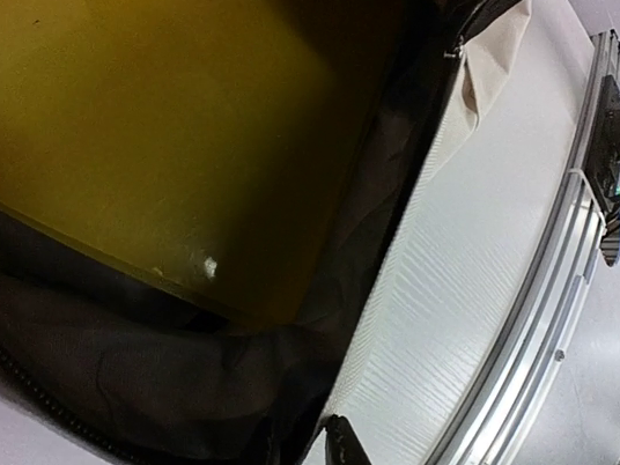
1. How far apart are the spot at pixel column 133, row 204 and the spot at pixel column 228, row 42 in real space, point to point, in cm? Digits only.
8.7
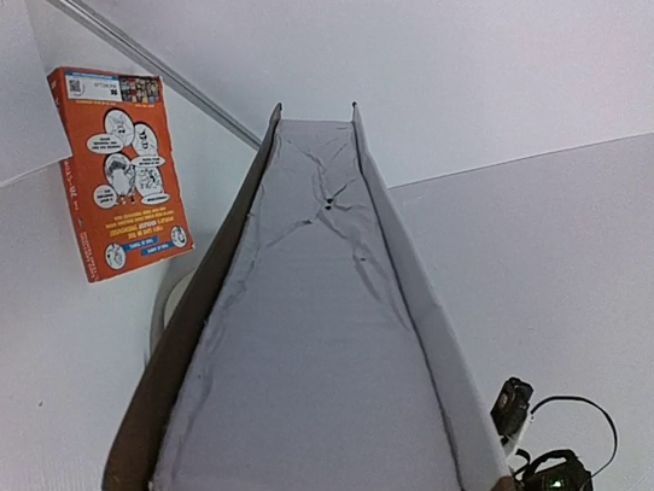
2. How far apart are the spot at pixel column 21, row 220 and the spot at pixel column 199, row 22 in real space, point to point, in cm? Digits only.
31.8
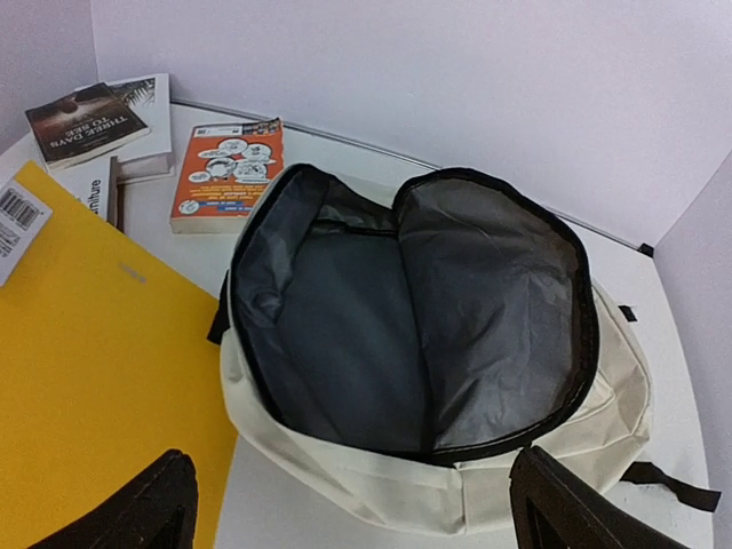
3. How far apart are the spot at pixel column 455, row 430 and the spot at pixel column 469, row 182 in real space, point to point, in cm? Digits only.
21.2
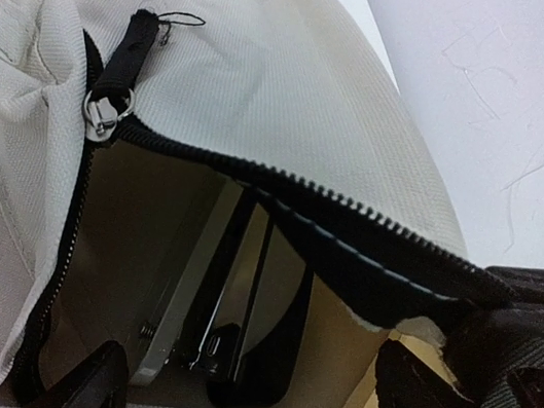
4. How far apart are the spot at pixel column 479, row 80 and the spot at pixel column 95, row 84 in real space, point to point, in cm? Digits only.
55.1
